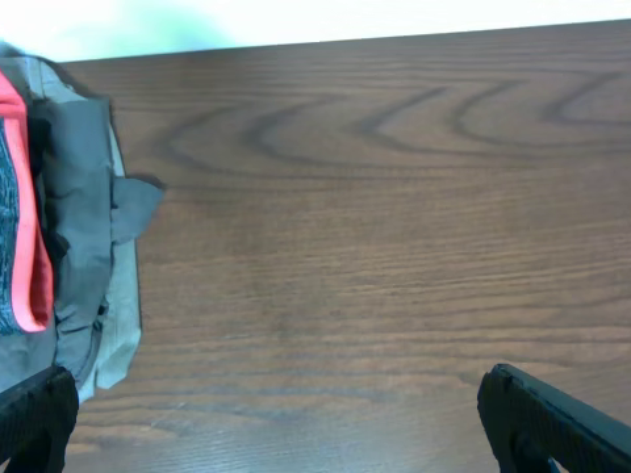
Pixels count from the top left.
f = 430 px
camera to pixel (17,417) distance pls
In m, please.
Its depth is about 0.07m.
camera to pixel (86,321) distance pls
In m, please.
Its depth is about 0.31m.
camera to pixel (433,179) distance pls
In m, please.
Its depth is about 0.42m.
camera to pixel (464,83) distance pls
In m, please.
Its depth is about 0.45m.
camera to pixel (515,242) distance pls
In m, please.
Its depth is about 0.42m.
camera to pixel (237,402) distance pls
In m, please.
Its depth is about 0.34m.
